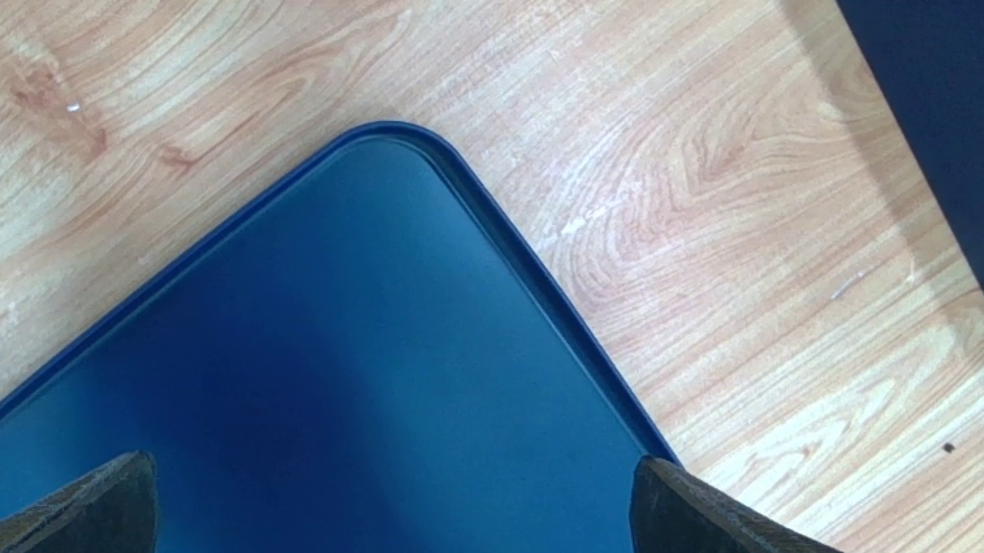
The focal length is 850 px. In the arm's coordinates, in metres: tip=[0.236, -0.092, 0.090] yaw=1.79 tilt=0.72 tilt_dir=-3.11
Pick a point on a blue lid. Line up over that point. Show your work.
Blue lid: at (359, 381)
Spot straight below the gripper: (347, 392)
Gap right in the image: about 0.003 m
Gap up in the image: about 0.003 m
Image right, in the arm's axes = (cos(yaw), sin(yaw)) = (cos(1.79), sin(1.79)) = (-0.217, 0.976)
Image up, in the arm's axes = (-sin(yaw), cos(yaw)) = (-0.976, -0.217)
Move = gap right * image right + gap up * image up = 0.003 * (-0.217, 0.976) + 0.003 * (-0.976, -0.217) = (-0.004, 0.002) m
Target = tip + move = (0.236, -0.092) + (-0.004, 0.002) = (0.232, -0.090) m
Length of the move = sqrt((-0.004)^2 + 0.002^2) = 0.004 m
Lined up already (within 0.02 m)? 0.004 < 0.02, so yes
